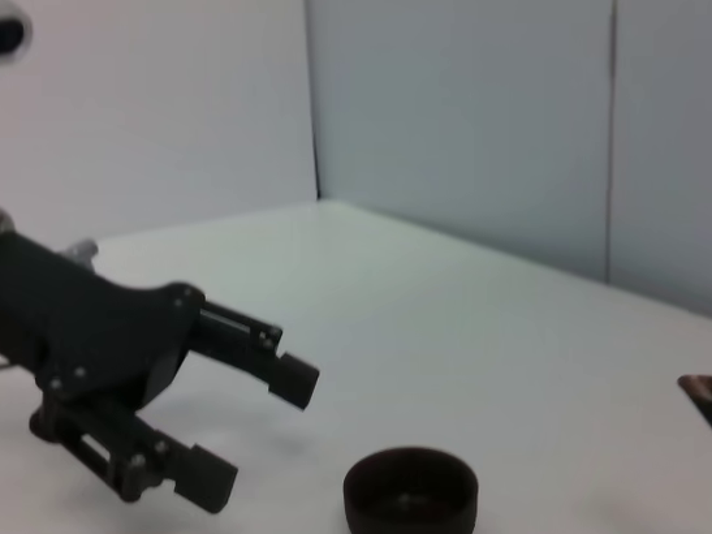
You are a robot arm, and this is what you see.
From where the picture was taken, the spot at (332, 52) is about 82.3 cm away.
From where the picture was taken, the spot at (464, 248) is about 69.4 cm away.
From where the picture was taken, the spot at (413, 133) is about 75.6 cm away.
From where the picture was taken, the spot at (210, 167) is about 82.0 cm away.
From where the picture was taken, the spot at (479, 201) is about 70.5 cm away.
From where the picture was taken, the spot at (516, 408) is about 41.0 cm away.
